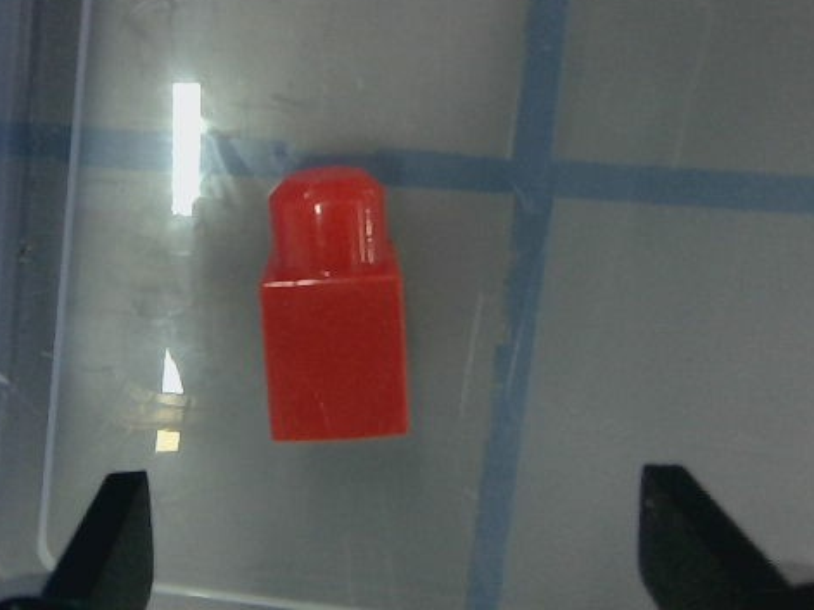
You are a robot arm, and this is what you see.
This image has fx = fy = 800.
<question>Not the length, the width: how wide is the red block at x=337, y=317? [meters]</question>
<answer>0.029 meters</answer>
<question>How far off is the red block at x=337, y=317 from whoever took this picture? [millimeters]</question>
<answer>166 millimeters</answer>
